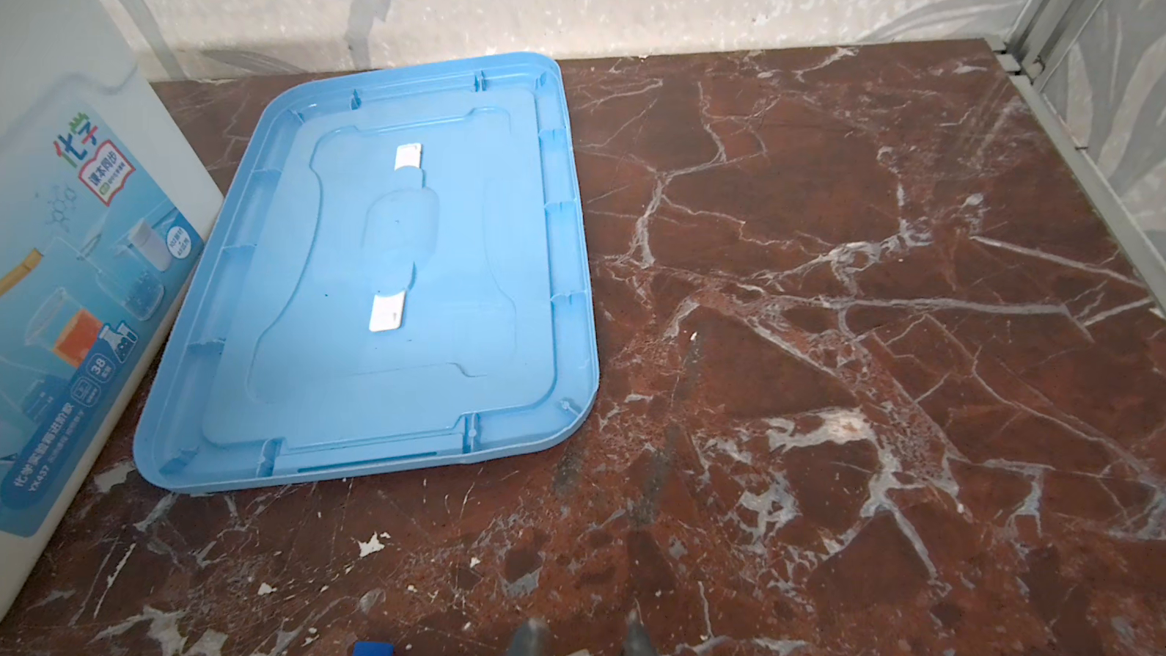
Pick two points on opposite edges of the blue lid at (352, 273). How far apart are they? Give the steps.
Real span ≈ 25.0 cm
Opposite edges: (189, 292), (585, 247)
Span in the image = √((585 − 189)² + (292 − 247)²) = 399 px
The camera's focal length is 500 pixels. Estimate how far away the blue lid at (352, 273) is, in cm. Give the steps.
Depth = focal length × real span ÷ span in the image = 500 × 25.0 ÷ 399 = 31.3 cm
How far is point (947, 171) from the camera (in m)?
0.330
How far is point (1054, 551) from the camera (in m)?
0.211
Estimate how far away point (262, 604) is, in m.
0.229
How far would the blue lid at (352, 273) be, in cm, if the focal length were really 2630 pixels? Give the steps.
Depth = focal length × real span ÷ span in the image = 2630 × 25.0 ÷ 399 = 164.8 cm
